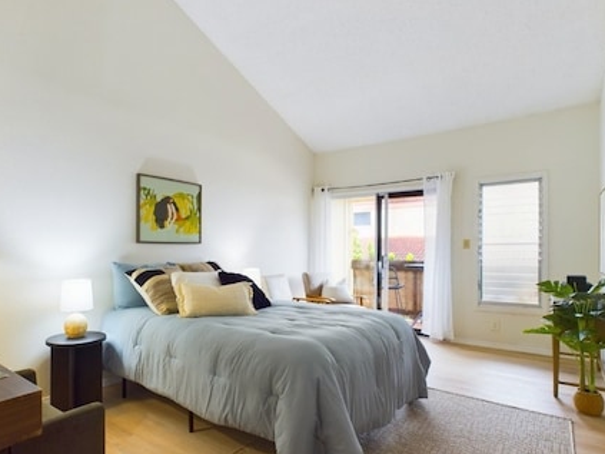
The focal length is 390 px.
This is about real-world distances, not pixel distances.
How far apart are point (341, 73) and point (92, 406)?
4.03m

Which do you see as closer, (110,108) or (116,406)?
(116,406)

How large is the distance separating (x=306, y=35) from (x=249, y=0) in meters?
0.64

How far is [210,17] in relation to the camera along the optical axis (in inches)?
154

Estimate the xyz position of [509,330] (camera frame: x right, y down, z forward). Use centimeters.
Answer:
(226, 117, 468)

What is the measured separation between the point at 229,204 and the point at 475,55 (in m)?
2.77

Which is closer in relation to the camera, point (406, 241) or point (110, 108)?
point (110, 108)

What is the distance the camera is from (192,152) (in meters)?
3.87

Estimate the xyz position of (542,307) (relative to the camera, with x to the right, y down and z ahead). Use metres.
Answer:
(2.54, 0.89, 4.60)

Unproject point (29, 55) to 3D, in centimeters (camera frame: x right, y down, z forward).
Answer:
(-196, -123, 257)

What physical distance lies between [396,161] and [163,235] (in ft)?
10.8

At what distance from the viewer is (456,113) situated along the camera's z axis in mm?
4810

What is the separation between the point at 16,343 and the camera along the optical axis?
2403 mm

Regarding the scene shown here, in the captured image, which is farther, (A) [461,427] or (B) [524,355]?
(B) [524,355]

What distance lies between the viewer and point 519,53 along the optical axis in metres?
3.93

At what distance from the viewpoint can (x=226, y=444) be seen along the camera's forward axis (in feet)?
7.09

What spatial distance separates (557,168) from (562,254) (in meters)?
0.91

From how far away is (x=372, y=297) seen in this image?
5542 mm

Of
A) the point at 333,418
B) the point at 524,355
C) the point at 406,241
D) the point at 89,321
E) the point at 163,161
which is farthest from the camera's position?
the point at 406,241

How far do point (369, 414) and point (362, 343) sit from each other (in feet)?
1.23

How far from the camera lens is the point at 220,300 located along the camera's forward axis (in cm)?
273

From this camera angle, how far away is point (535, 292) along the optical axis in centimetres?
465

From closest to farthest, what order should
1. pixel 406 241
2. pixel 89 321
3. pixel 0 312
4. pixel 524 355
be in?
pixel 0 312, pixel 89 321, pixel 524 355, pixel 406 241
